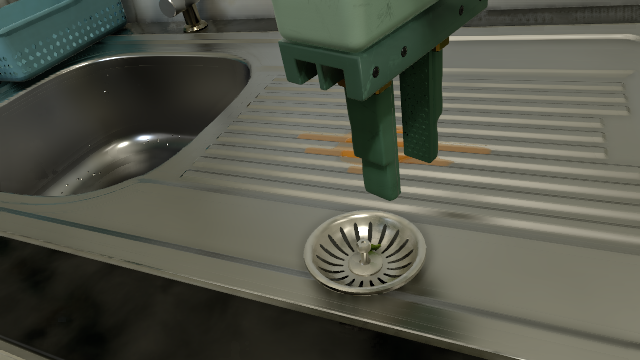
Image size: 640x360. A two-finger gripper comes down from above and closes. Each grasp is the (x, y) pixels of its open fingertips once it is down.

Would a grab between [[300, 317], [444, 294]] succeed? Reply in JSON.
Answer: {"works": false, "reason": "slips"}

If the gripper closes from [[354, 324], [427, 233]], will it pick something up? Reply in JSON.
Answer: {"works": true}

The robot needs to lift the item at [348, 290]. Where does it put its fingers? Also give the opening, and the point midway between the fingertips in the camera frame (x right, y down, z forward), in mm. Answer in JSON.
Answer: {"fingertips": [[301, 270], [431, 254]], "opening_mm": 90, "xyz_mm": [31, 56, 303]}

